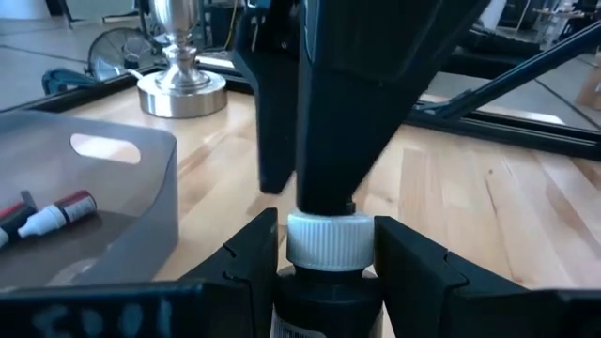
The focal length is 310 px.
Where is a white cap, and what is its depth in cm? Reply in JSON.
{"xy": [329, 238], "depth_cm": 8.4}
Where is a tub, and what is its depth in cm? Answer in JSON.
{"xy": [95, 189], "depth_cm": 24.8}
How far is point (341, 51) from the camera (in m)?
0.069
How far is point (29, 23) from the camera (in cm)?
386.5
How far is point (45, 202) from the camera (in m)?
0.250
